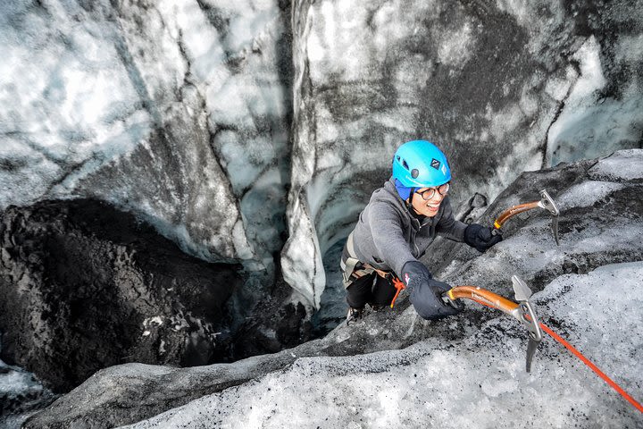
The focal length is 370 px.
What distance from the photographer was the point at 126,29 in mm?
3312

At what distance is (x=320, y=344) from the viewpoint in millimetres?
2129

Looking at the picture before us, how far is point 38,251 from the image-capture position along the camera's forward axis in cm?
328

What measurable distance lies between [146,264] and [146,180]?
85cm

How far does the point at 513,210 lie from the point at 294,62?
2.53m

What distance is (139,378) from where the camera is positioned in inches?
82.9

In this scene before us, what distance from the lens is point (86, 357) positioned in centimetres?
307

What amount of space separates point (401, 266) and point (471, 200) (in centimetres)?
192

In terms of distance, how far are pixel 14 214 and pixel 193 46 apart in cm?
220

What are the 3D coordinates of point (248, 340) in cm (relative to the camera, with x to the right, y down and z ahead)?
(-77, 132, 394)

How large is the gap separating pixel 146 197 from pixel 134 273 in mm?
797

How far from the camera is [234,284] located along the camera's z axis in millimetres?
4164

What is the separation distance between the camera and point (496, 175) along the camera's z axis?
10.9 feet

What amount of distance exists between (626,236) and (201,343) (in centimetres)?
327

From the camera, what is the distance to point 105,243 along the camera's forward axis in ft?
11.6

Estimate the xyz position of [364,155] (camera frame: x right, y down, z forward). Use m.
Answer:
(0.46, -0.63, 4.01)

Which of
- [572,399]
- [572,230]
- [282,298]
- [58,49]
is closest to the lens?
[572,399]

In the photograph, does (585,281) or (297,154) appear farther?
(297,154)

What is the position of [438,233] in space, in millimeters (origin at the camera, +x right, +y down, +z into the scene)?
(861, 141, 2742)

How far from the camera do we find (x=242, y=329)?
4.06m

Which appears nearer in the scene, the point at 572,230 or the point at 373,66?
the point at 572,230

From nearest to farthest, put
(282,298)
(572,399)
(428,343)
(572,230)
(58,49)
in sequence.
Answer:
(572,399)
(428,343)
(572,230)
(58,49)
(282,298)

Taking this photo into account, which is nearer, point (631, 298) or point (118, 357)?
point (631, 298)
